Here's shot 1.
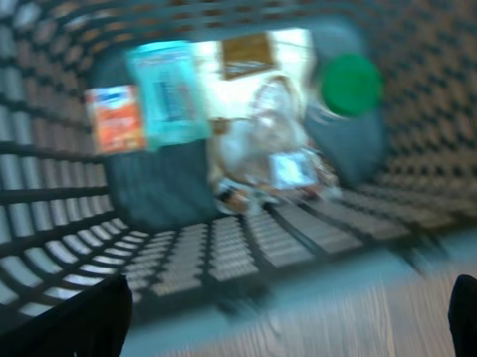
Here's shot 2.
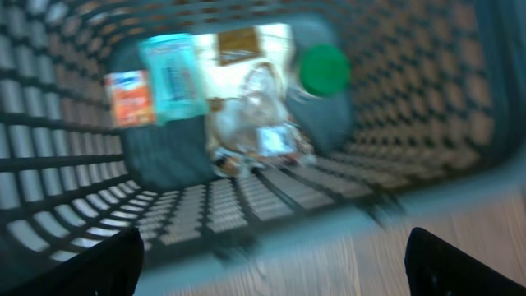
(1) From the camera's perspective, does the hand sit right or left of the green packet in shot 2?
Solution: right
